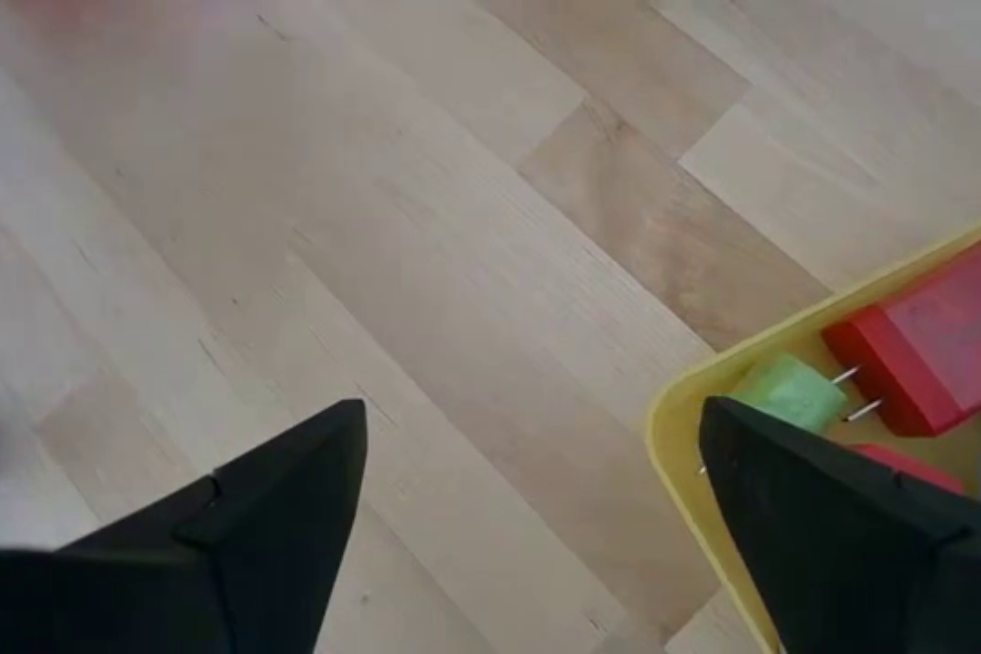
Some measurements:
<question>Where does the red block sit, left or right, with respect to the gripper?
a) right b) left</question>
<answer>a)</answer>
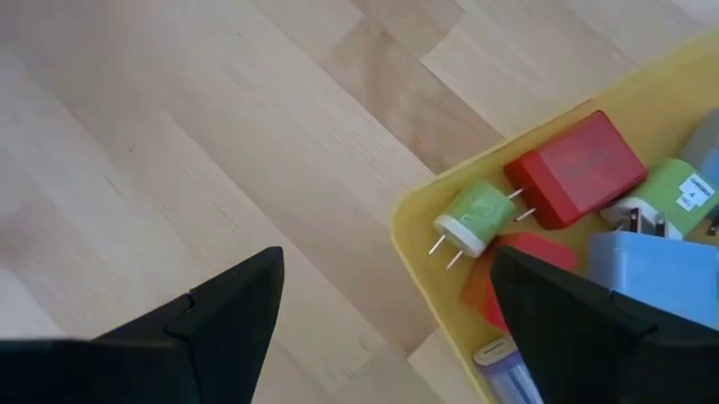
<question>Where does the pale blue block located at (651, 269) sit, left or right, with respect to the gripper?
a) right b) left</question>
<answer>a)</answer>
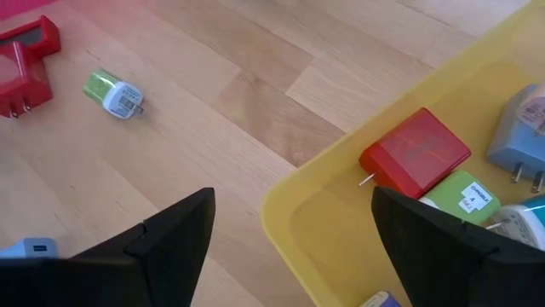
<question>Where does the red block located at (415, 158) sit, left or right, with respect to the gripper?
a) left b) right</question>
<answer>b)</answer>
